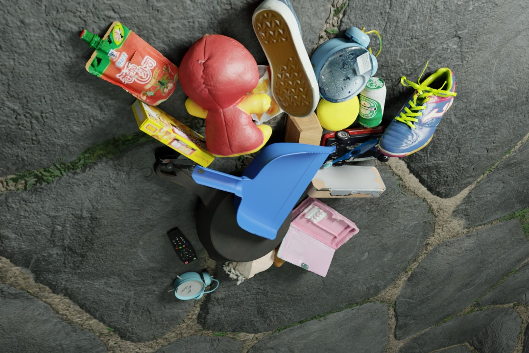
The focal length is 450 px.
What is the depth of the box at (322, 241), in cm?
117.2
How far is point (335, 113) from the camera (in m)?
0.902
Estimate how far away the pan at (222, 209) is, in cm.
94.1
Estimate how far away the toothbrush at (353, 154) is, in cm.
97.6
